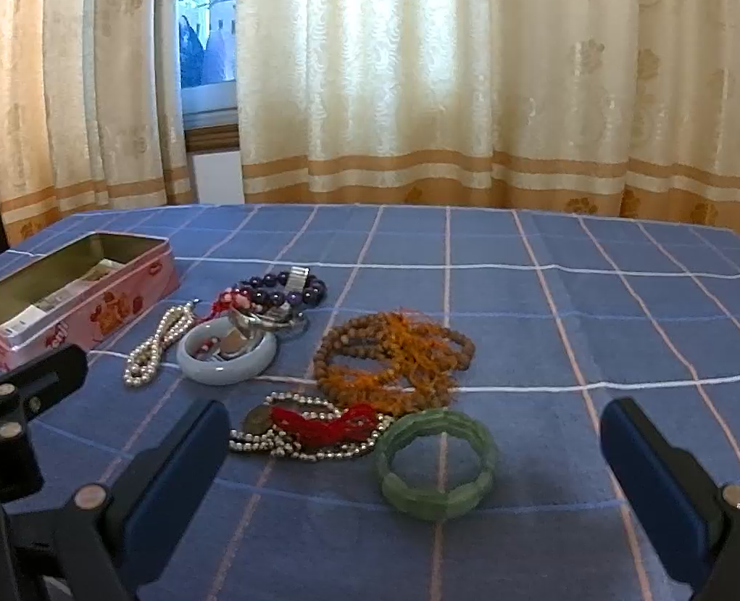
Input: I need to know which of the spot at (596, 568) and the spot at (240, 167) is farther from the camera.
Output: The spot at (240, 167).
Input: Can you tell if the spot at (530, 412) is closer to the camera than the spot at (533, 553)? (Y/N)
Output: N.
Input: From the camera, how far is the spot at (584, 562)? Round it.
Output: 15cm.
